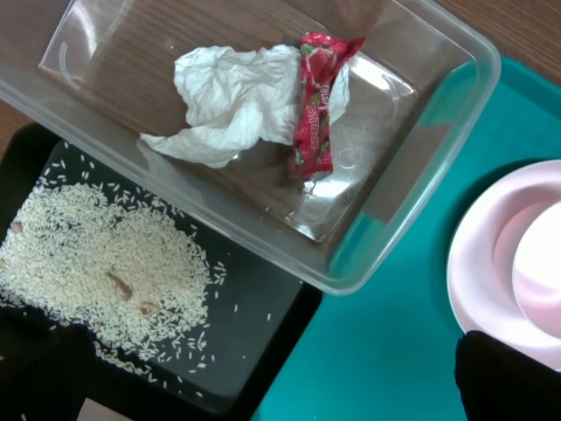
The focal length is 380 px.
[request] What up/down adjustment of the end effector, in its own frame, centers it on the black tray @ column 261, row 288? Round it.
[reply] down 14 cm
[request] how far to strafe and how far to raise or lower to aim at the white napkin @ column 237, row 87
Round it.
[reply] left 3 cm / up 3 cm
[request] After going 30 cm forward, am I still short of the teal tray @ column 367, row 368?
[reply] no
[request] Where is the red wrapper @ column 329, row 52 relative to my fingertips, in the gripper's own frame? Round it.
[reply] right 4 cm / up 5 cm / forward 25 cm
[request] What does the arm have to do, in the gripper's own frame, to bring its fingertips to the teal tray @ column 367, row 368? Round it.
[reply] right 8 cm / down 22 cm / forward 18 cm
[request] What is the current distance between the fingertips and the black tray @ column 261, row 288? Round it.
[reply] ~25 cm
